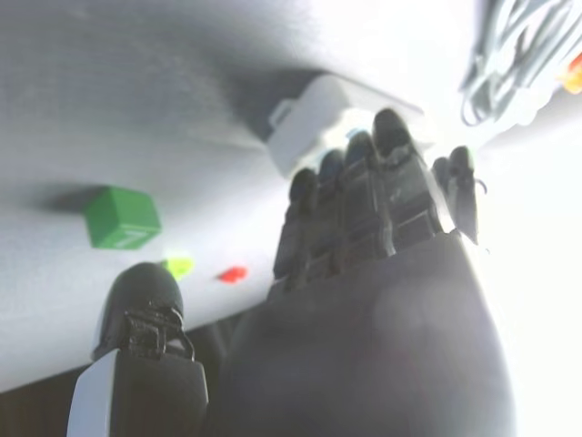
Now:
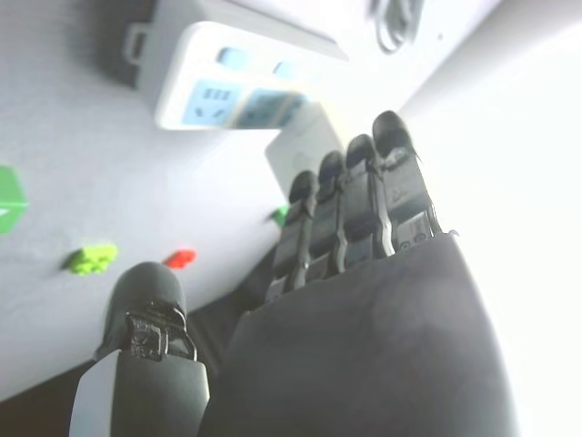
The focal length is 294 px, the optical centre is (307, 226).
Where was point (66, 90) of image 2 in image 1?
[216, 142]
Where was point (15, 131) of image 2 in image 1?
[166, 169]
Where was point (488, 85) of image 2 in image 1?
[548, 155]
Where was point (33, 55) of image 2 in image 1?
[205, 117]
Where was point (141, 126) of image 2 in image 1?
[254, 170]
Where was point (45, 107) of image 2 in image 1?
[195, 154]
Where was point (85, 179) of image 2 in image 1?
[195, 207]
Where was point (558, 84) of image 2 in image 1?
out of view
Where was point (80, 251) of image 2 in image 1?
[163, 261]
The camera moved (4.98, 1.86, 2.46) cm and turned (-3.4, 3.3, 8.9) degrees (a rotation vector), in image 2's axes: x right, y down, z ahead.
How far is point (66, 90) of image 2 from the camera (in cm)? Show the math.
In image 1: (216, 142)
Lens distortion: small
With the camera's turn undone = (216, 142) rotated by (3.4, -3.3, -8.9) degrees = (181, 138)
Disparity in x = 181 - 66 = 115 px
Pixels from centre = 181 - 307 = -126 px
Depth = (focal length × move right - pixels from centre × move ahead) / disparity = (294 × 4.98 - (-126) × 2.46) / 115 = (1464.12 - (-309.96)) / 115 = 1774.08 / 115 = 15.4 cm
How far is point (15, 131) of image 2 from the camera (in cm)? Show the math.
In image 1: (166, 169)
Lens distortion: too large to triangulate
Depth ≈ 14.9 cm
